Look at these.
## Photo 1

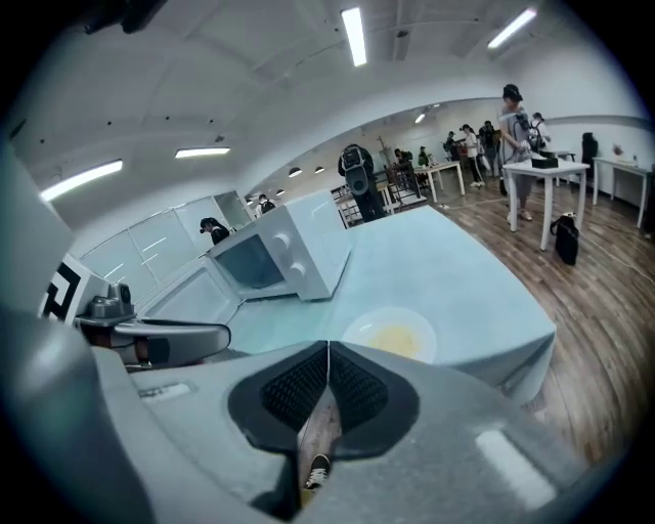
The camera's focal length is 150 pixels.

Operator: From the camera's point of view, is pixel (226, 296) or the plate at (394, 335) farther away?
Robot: pixel (226, 296)
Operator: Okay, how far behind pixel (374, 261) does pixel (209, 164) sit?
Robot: 2422 mm
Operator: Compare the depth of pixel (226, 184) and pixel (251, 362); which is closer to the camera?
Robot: pixel (251, 362)
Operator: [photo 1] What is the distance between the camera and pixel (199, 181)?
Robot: 2703 mm
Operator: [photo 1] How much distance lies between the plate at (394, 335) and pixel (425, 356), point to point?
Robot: 59 mm
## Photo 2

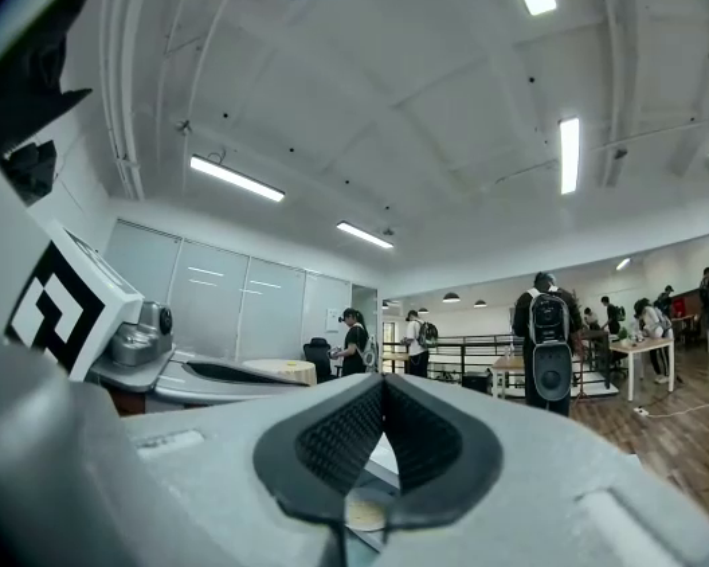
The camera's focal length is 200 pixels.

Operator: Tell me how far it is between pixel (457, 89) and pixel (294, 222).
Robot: 3289 mm
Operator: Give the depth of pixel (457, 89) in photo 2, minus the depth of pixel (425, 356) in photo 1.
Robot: 1274 mm
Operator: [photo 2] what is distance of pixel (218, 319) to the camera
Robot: 2748 mm
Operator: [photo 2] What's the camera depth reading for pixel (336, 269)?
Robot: 4140 mm
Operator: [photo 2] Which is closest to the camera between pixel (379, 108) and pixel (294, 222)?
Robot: pixel (379, 108)
